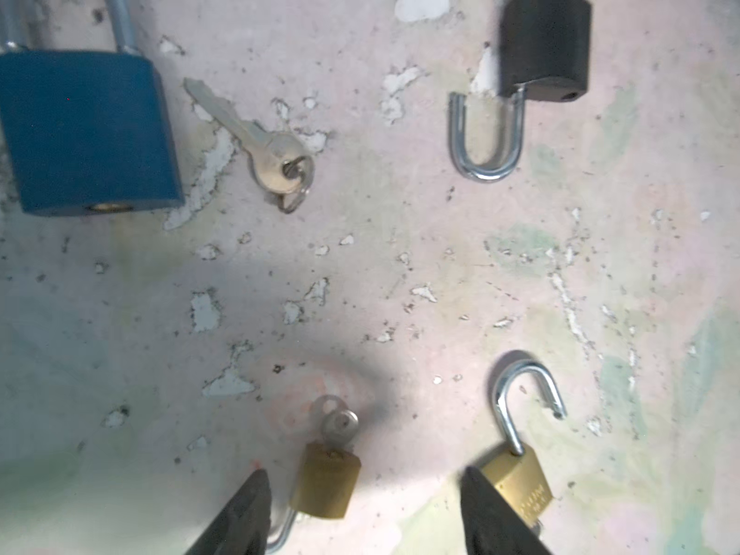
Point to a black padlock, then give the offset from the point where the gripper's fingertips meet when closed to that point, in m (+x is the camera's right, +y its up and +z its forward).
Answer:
(544, 47), offset (0.064, 0.132, 0.027)

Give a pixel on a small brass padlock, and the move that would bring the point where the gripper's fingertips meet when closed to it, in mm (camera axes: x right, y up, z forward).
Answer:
(327, 480), offset (-12, -8, 15)

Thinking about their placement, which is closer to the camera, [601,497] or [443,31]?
[443,31]

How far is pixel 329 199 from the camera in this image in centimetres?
11.0

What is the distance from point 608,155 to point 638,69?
3.5cm

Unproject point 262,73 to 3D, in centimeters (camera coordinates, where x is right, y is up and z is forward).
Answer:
(-3.5, 6.0, 10.4)

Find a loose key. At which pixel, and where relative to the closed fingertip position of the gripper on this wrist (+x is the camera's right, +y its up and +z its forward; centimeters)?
[267,149], offset (-3.0, 9.6, 1.3)

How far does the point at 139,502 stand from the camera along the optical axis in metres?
0.097

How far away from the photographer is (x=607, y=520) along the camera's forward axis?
0.151 metres

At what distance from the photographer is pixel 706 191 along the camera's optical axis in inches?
6.16

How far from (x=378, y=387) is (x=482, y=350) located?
0.151ft

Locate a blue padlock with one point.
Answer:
(84, 130)

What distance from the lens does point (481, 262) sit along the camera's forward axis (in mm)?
127

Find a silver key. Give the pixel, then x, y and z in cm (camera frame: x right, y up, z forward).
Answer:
[339, 426], at (-1.2, -5.3, 11.4)

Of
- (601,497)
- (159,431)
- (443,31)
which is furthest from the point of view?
(601,497)

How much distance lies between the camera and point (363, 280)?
0.114 meters

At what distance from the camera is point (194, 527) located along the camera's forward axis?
0.101 m

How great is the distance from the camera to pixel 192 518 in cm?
10.1

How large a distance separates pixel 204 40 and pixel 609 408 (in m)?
0.214

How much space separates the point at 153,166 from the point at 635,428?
22.5 cm

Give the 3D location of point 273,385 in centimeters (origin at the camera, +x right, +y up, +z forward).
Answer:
(-3.4, -3.6, 10.7)

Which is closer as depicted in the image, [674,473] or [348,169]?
[348,169]
